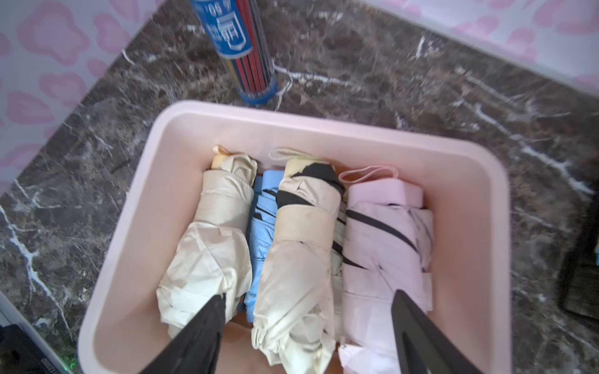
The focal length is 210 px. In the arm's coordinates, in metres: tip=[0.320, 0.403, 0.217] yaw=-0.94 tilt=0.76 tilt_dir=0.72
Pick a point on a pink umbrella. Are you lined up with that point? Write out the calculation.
Pink umbrella: at (385, 246)
Spot straight below the gripper: (312, 288)
Offset right in the picture ≈ 0.059 m
Offset up in the picture ≈ 0.029 m
Picture right, in the arm's axes = (cos(yaw), sin(yaw)) = (cos(-0.94), sin(-0.94)) = (0.590, -0.808)
Picture up, in the arm's axes = (-sin(yaw), cos(yaw)) = (0.808, 0.590)
Move = offset right · picture right + offset up · picture up = 0.059 · (0.590, -0.808) + 0.029 · (0.808, 0.590) = (0.058, -0.031) m
Goal = tip + move = (0.320, 0.403) + (0.058, -0.031) = (0.378, 0.372) m
Length of the move = √(0.058² + (-0.031)²) = 0.066 m
Lined up (within 0.02 m)? 0.066 ≥ 0.02, so no
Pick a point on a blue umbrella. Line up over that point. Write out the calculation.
Blue umbrella: at (259, 226)
Spot straight below the gripper: (312, 288)
Offset right in the picture ≈ -0.056 m
Offset up in the picture ≈ 0.049 m
Picture right, in the arm's axes = (cos(yaw), sin(yaw)) = (cos(-0.94), sin(-0.94)) = (0.590, -0.808)
Picture up, in the arm's axes = (-sin(yaw), cos(yaw)) = (0.808, 0.590)
Move = offset right · picture right + offset up · picture up = -0.056 · (0.590, -0.808) + 0.049 · (0.808, 0.590) = (0.007, 0.074) m
Goal = tip + move = (0.320, 0.403) + (0.007, 0.074) = (0.327, 0.477) m
Length of the move = √(0.007² + 0.074²) = 0.074 m
Lined up before moving (within 0.02 m)? 0.074 ≥ 0.02, so no
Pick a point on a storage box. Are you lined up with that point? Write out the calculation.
Storage box: at (324, 124)
Spot straight below the gripper: (312, 288)
Offset right in the picture ≈ 0.013 m
Offset up in the picture ≈ 0.122 m
Picture right, in the arm's axes = (cos(yaw), sin(yaw)) = (cos(-0.94), sin(-0.94)) = (0.590, -0.808)
Picture up, in the arm's axes = (-sin(yaw), cos(yaw)) = (0.808, 0.590)
Move = offset right · picture right + offset up · picture up = 0.013 · (0.590, -0.808) + 0.122 · (0.808, 0.590) = (0.106, 0.061) m
Goal = tip + move = (0.320, 0.403) + (0.106, 0.061) = (0.426, 0.464) m
Length of the move = √(0.106² + 0.061²) = 0.122 m
Lined up (within 0.02 m)? 0.122 ≥ 0.02, so no
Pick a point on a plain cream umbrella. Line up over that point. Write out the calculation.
Plain cream umbrella: at (214, 239)
Spot straight below the gripper: (312, 288)
Offset right in the picture ≈ -0.092 m
Offset up in the picture ≈ 0.035 m
Picture right, in the arm's axes = (cos(yaw), sin(yaw)) = (cos(-0.94), sin(-0.94)) = (0.590, -0.808)
Picture up, in the arm's axes = (-sin(yaw), cos(yaw)) = (0.808, 0.590)
Move = offset right · picture right + offset up · picture up = -0.092 · (0.590, -0.808) + 0.035 · (0.808, 0.590) = (-0.026, 0.095) m
Goal = tip + move = (0.320, 0.403) + (-0.026, 0.095) = (0.294, 0.498) m
Length of the move = √((-0.026)² + 0.095²) = 0.098 m
Lined up before moving (within 0.02 m)? 0.098 ≥ 0.02, so no
